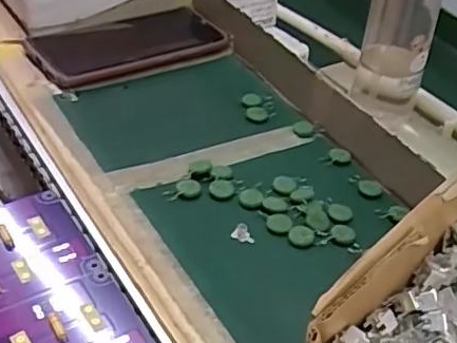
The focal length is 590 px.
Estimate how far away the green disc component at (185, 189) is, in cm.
39.8
